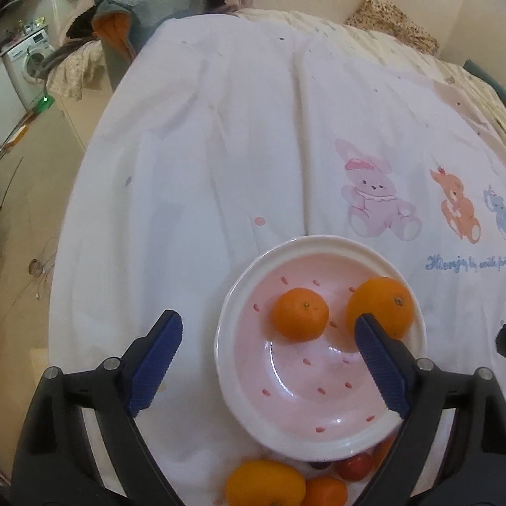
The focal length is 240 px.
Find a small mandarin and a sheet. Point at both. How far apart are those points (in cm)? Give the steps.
Small mandarin: at (299, 315), depth ≈ 17.7 cm
Sheet: at (251, 156), depth ≈ 26.5 cm
Gap in the image plane ≈ 16.5 cm
Depth gap = 26.5 - 17.7 = 8.8 cm
Straight-line distance = √(gap in the image plane² + depth gap²) = √(16.5² + 8.8²) = 18.7 cm
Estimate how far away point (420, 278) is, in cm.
23.0
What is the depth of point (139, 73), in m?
0.23
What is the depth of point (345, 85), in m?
0.38
